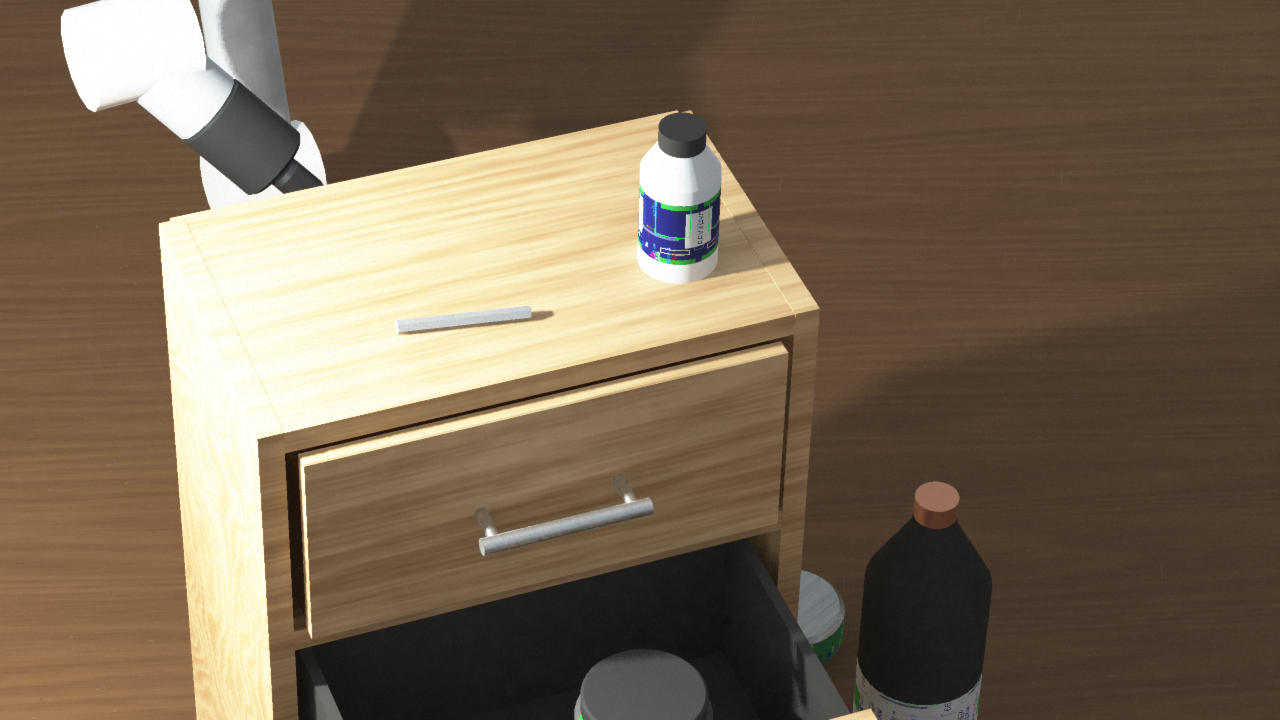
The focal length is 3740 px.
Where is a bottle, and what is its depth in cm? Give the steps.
Location: (924, 618)
Edge pixels: (863, 596), (989, 608)
Size in pixels = sqrt((989 - 863)^2 + (608 - 596)^2) = 127 px
Actual size: about 8.6 cm
Depth = focal length * actual size / size in pixels = 3740 * 8.6 / 127 = 253.3 cm
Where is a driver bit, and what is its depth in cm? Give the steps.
Location: (463, 320)
Edge pixels: (396, 327), (530, 312)
Size in pixels = sqrt((530 - 396)^2 + (327 - 312)^2) = 135 px
Actual size: about 8.4 cm
Depth = focal length * actual size / size in pixels = 3740 * 8.4 / 135 = 232.7 cm
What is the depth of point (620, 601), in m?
2.508
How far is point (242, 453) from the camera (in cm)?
229.1
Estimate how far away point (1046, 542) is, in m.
2.942
